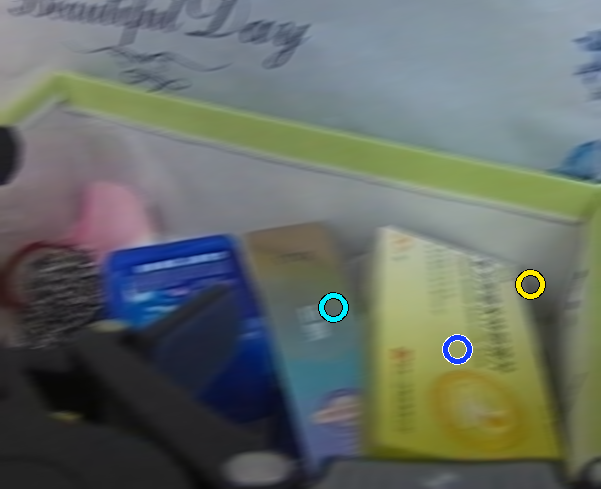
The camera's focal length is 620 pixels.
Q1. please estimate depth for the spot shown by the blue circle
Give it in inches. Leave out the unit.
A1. 8.4

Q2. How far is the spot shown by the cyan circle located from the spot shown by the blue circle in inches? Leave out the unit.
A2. 2.3

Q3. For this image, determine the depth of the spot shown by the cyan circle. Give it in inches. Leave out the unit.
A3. 10.0

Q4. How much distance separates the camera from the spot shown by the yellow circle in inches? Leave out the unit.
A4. 10.6

